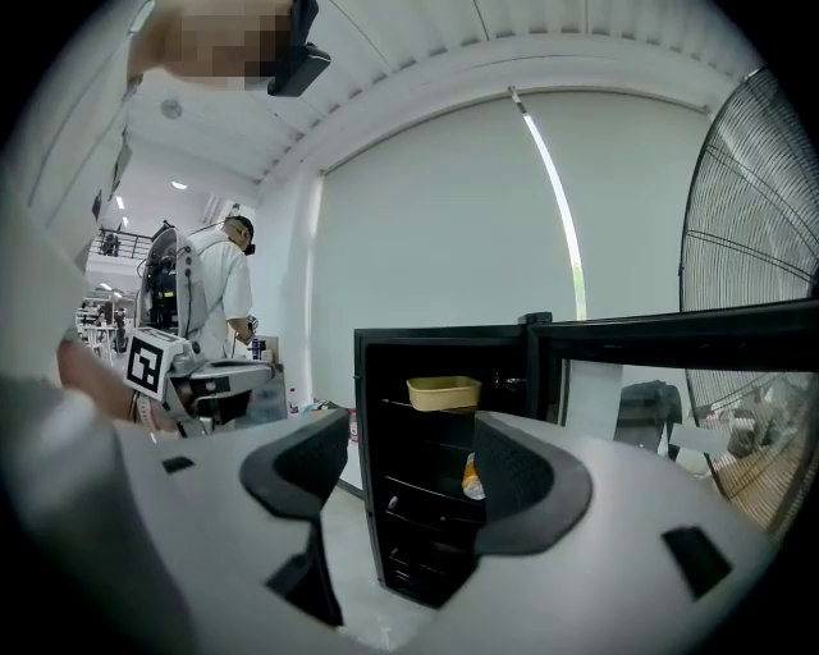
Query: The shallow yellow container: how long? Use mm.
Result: 154 mm
